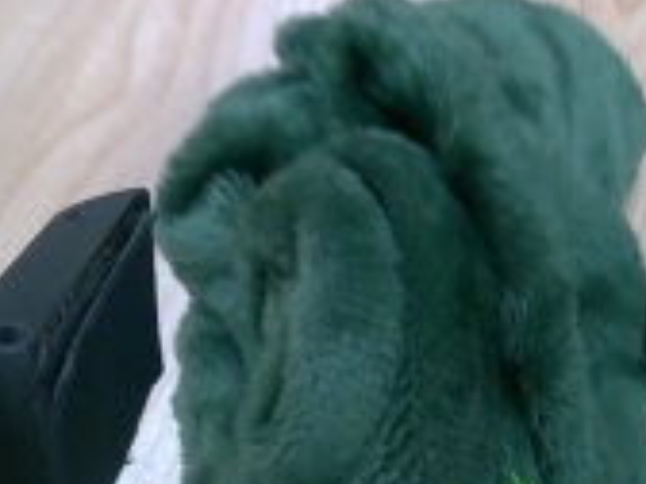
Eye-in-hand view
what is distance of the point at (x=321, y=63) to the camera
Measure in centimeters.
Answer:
Depth: 13.6 cm.
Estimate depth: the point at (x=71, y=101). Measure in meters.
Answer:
Depth: 0.223 m.
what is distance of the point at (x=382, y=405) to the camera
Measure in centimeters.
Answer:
Estimated at 11.2 cm.
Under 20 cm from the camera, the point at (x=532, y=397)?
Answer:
Yes.
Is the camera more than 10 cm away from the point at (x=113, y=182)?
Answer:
Yes.
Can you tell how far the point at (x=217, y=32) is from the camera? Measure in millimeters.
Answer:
Looks like 229 mm.
